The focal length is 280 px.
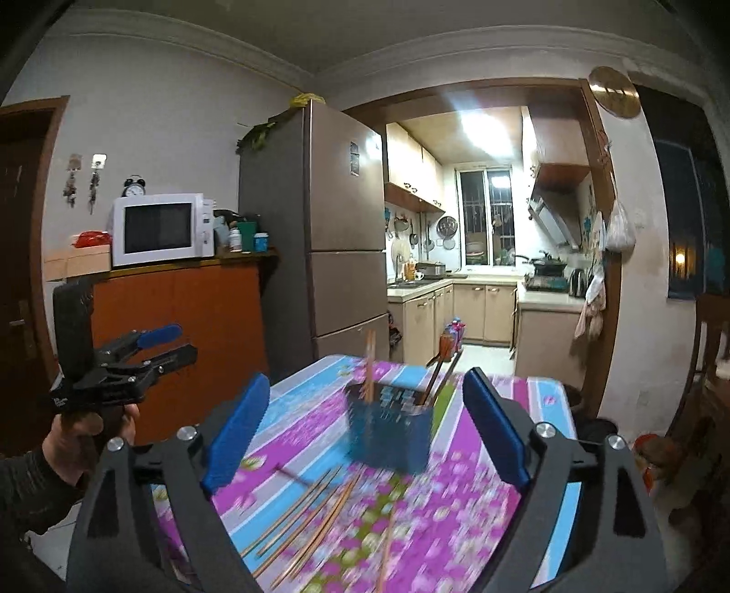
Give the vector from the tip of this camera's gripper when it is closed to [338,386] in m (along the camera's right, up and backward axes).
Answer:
(-0.077, -0.196, -0.616)

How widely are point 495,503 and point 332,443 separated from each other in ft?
1.06

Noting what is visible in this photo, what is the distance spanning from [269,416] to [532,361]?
1609 millimetres

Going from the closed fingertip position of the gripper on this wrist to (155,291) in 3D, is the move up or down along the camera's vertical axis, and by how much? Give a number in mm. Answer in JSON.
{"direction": "up", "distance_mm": 73}

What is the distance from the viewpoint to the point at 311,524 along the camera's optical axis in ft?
0.97

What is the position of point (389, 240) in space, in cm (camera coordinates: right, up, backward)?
(24.9, 65.1, -292.1)

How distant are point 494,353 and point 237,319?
8.764ft

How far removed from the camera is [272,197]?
120.1 cm

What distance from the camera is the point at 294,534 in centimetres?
27.1

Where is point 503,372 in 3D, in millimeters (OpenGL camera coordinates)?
(1282, -663, -2343)

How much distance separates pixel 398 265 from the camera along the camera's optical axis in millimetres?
3089

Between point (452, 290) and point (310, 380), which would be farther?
point (452, 290)

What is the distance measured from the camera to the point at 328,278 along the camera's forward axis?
1.16 meters

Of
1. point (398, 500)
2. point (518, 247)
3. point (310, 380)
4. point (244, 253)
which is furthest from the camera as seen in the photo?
point (518, 247)

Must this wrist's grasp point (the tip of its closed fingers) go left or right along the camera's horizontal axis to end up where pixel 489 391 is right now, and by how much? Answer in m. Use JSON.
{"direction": "right", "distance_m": 0.046}

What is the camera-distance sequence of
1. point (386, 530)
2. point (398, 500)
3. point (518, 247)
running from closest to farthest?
point (386, 530), point (398, 500), point (518, 247)

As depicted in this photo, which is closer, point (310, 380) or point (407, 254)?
point (310, 380)

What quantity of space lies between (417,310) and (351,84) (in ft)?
5.96

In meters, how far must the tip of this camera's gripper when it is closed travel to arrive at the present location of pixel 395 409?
0.28

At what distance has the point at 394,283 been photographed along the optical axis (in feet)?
9.07

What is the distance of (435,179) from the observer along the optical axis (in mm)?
3092

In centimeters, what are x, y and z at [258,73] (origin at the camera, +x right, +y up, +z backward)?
(-71.9, 152.2, -129.4)

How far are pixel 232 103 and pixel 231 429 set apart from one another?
1827 millimetres

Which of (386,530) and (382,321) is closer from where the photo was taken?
(386,530)

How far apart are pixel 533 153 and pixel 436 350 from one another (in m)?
2.01

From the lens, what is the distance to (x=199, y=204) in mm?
830

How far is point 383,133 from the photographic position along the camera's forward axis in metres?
1.96
